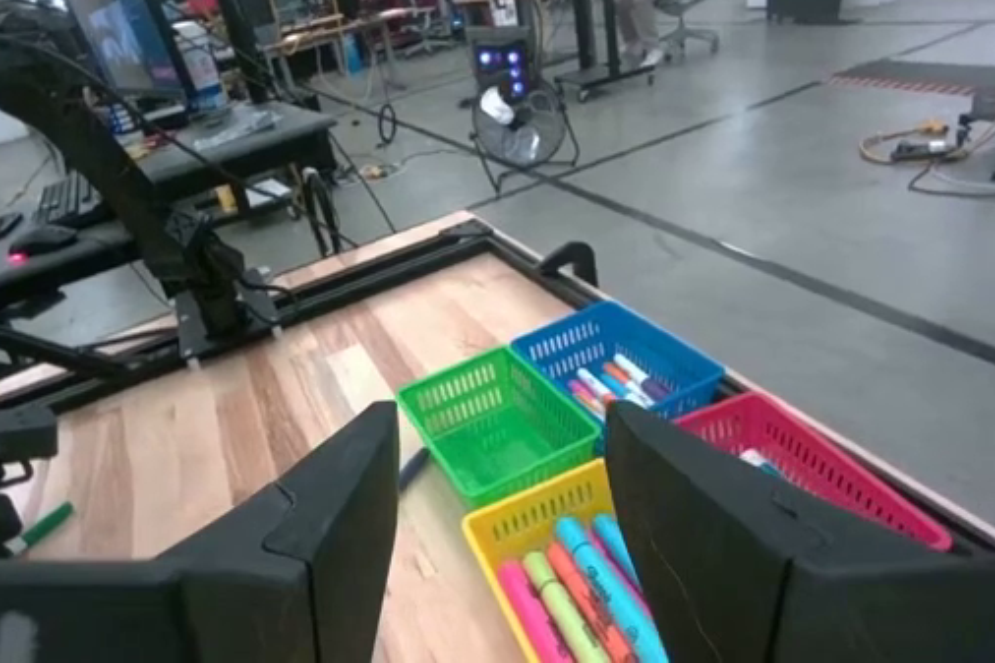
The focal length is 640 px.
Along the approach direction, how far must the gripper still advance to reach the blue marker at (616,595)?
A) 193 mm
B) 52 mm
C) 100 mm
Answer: A) 193 mm
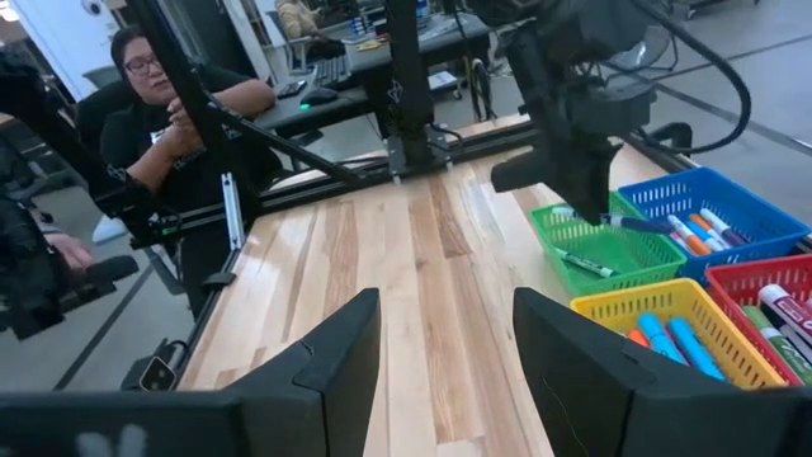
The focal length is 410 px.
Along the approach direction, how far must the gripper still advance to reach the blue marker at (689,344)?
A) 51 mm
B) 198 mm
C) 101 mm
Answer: B) 198 mm
